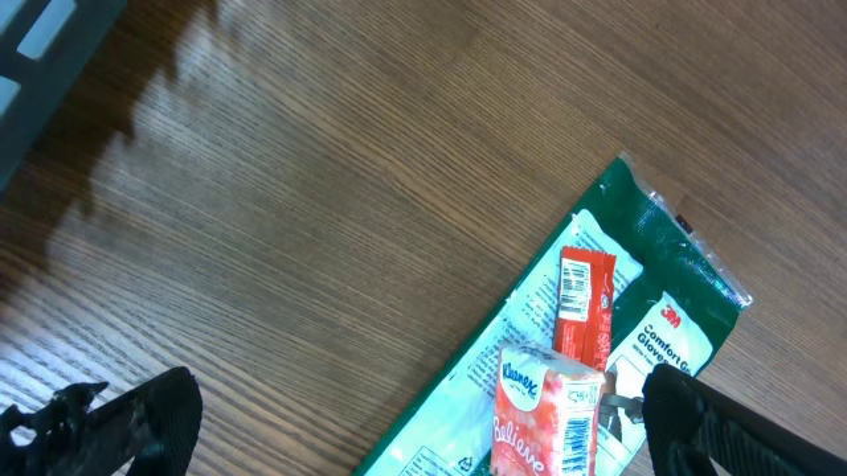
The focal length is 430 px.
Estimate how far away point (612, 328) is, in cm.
24.6
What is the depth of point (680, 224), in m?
0.266
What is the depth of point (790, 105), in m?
0.285
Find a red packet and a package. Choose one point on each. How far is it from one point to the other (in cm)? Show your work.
Red packet: pixel (586, 286), depth ≈ 23.0 cm
Package: pixel (548, 390), depth ≈ 18.8 cm
Offset across the image ≈ 5.3 cm
Depth offset = 23.0 - 18.8 = 4.2 cm
Straight-line distance = sqrt(offset across the image^2 + depth offset^2) = sqrt(5.3^2 + 4.2^2) = 6.8 cm
